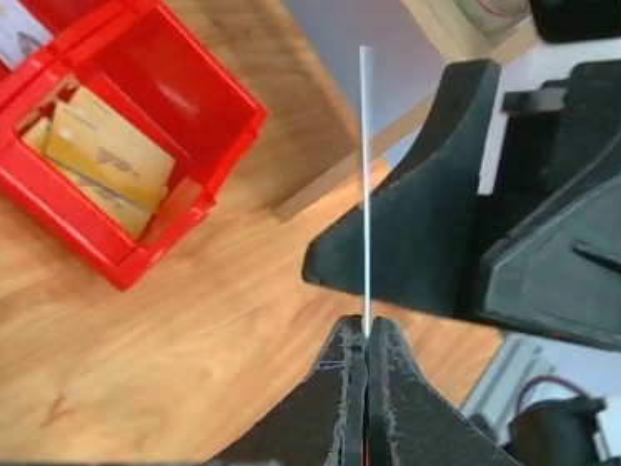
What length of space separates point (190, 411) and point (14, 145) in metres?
0.192

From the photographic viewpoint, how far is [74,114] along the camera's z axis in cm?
50.8

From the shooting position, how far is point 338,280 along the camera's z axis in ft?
0.721

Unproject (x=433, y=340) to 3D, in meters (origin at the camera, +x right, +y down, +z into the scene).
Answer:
(0.124, 0.108, 0.713)

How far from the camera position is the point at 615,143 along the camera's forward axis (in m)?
0.201

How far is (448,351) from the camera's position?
0.723 m

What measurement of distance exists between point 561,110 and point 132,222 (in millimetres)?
321

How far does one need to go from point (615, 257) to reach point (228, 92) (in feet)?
1.301

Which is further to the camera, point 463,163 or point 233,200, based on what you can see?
point 233,200

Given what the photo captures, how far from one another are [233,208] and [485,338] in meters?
0.350

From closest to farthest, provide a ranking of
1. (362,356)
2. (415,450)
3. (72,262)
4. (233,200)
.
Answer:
(415,450) → (362,356) → (72,262) → (233,200)

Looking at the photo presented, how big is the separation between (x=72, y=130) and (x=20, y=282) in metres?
0.118

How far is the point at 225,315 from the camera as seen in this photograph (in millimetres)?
531

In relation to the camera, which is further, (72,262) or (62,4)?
(62,4)

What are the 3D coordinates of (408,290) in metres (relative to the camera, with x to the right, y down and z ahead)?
(0.034, 0.019, 0.242)

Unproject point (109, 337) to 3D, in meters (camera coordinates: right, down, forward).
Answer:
(-0.123, 0.064, 0.454)

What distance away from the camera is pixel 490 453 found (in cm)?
7.7

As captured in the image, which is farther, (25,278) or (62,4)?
(62,4)

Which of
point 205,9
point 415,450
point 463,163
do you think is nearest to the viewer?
point 415,450

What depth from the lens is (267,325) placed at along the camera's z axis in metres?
0.556

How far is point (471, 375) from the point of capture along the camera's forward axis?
73.4cm

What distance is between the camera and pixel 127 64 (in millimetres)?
551

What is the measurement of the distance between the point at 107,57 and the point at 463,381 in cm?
44.7
